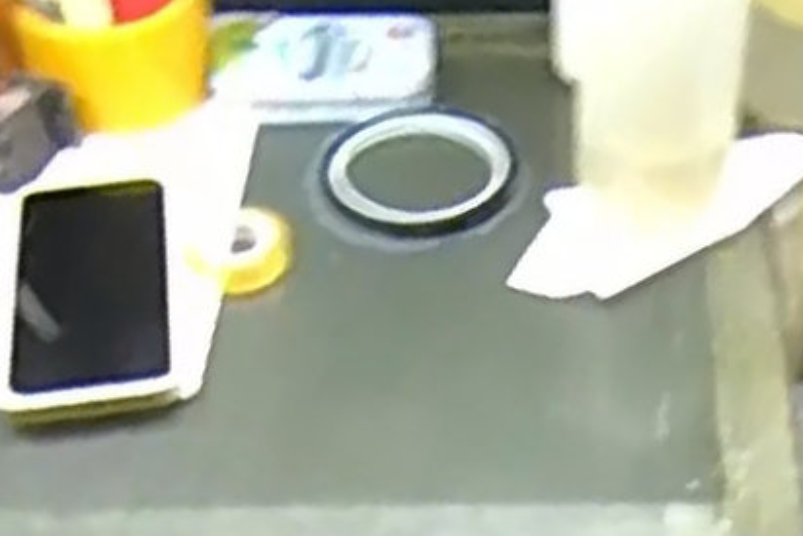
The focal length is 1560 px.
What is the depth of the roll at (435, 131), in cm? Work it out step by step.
Opposite edges: (319, 172), (516, 172)
Actual size ≈ 9.4 cm
Apparent size = 516 − 319 = 197 px
Distance from the camera = focal length × actual size / apparent size = 1560 × 9.4 / 197 = 74.4 cm
